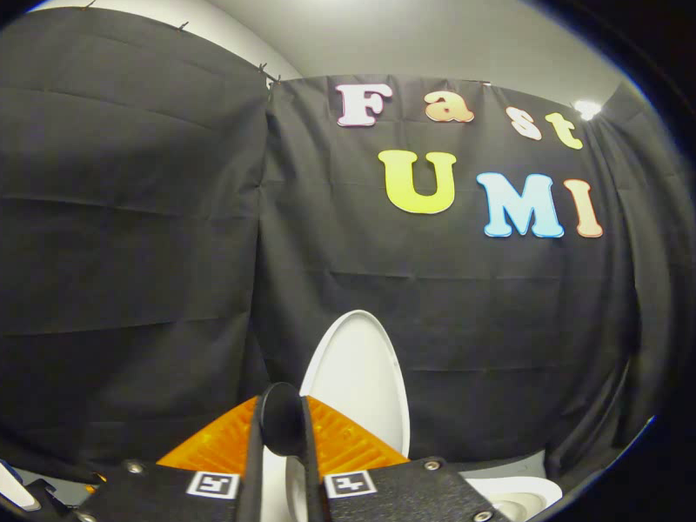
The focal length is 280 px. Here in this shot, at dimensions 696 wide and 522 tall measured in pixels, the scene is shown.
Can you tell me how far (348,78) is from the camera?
1.172m

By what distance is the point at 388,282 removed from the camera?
1.001m

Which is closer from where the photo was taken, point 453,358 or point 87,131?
point 87,131

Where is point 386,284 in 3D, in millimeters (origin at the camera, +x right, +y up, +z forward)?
(139, -91, 1002)

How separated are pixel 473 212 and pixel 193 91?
1137 millimetres

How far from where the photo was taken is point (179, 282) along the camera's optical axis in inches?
28.37

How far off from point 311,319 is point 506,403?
2.887 ft

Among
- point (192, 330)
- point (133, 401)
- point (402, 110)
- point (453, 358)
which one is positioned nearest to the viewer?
point (133, 401)

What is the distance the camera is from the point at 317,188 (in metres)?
1.075

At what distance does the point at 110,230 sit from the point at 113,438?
0.678 m

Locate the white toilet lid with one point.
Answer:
(364, 382)

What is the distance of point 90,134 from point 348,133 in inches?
38.14

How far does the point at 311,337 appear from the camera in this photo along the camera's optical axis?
39.61 inches

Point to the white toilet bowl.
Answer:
(511, 495)

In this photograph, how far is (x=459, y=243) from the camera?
982mm

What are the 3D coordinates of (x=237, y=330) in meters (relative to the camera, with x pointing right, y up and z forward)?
(-0.373, -0.273, 0.899)

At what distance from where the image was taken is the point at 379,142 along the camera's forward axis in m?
1.095

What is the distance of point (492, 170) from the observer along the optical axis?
1003 millimetres
